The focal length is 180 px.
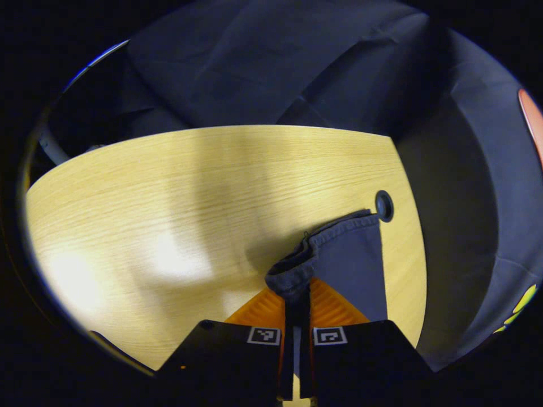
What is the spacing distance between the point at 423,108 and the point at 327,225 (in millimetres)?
325

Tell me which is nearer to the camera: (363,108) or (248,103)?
(363,108)

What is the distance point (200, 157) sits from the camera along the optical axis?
0.16 metres

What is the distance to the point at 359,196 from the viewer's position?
225 millimetres

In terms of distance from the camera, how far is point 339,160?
22.4 cm

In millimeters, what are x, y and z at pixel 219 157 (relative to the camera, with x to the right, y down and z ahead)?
(-51, -49, 163)

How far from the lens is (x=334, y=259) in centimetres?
17.5

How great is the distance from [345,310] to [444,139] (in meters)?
0.35

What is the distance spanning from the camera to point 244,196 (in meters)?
0.17

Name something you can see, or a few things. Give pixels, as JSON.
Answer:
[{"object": "cuffs", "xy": [303, 265]}]

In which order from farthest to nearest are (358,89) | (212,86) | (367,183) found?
(212,86) → (358,89) → (367,183)

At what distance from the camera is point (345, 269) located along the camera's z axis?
0.18 m

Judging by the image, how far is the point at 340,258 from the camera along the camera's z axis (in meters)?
0.18

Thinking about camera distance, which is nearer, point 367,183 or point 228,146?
point 228,146

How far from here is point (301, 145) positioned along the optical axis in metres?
0.20

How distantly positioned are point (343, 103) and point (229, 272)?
484 millimetres

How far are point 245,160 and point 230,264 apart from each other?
11.1 cm

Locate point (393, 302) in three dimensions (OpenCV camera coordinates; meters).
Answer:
(0.209, 0.204, 0.221)
